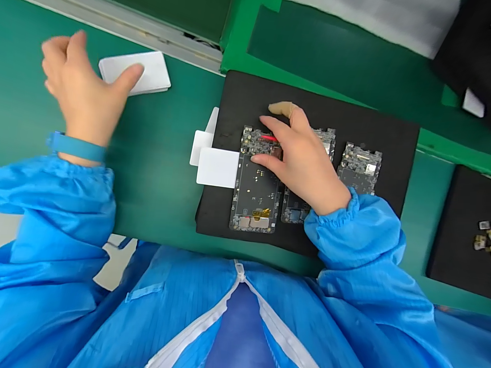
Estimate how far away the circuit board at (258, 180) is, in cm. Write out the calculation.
Opposite edges: (266, 133), (251, 232)
Actual size ~ 15.2 cm
Apparent size = sqrt((266 - 251)**2 + (232 - 133)**2) = 100 px
Focal length ~ 210 px
Depth = focal length * actual size / apparent size = 210 * 15.2 / 100 = 31.9 cm
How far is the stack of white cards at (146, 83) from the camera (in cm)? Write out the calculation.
Opposite edges: (102, 78), (167, 69)
Actual size ~ 10.2 cm
Apparent size = sqrt((167 - 102)**2 + (78 - 69)**2) = 66 px
Depth = focal length * actual size / apparent size = 210 * 10.2 / 66 = 32.5 cm
